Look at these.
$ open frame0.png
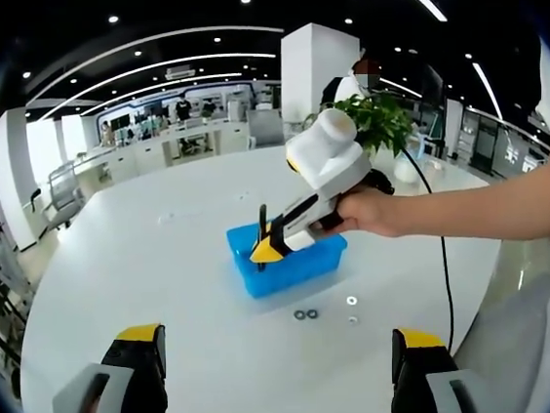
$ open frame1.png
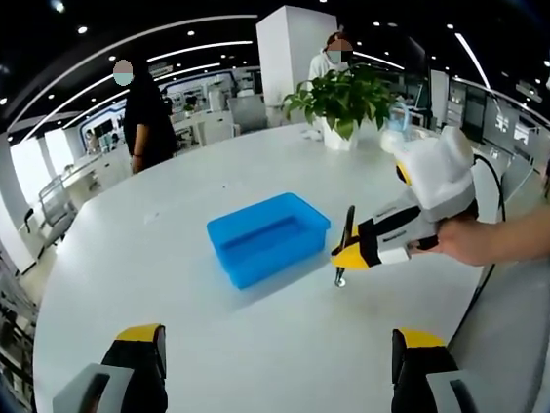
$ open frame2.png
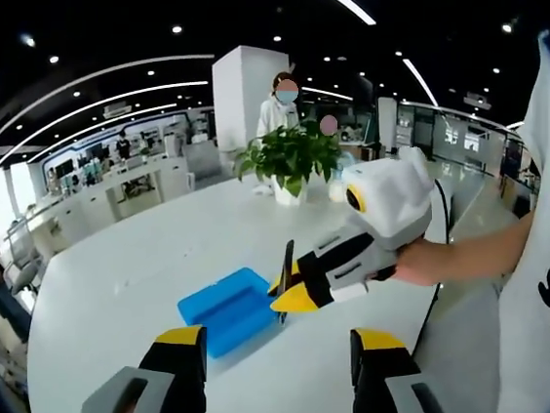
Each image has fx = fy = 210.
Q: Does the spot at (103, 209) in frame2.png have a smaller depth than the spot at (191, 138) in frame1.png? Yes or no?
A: Yes
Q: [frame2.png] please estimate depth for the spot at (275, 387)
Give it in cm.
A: 22.0
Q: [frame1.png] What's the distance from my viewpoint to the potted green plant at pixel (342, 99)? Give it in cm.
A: 53.8
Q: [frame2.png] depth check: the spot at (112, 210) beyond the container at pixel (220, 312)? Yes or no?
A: Yes
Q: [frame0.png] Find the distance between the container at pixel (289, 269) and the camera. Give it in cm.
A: 27.9
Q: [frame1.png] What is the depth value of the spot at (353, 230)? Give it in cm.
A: 24.2
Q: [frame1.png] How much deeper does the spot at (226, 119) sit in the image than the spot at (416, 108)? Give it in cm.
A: 96.5
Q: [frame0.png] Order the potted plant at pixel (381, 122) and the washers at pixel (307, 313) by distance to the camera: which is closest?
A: washers
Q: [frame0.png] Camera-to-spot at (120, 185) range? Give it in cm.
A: 79.9
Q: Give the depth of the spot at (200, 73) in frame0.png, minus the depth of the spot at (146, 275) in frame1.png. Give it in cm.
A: 368.5
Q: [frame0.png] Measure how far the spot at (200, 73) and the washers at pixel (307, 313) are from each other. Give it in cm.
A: 537.9
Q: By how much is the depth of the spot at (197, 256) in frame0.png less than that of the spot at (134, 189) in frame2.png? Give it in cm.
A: 313.1
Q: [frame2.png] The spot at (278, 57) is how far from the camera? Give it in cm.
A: 266.7
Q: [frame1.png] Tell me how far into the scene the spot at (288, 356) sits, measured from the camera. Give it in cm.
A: 18.9
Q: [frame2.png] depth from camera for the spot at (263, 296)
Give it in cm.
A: 39.7
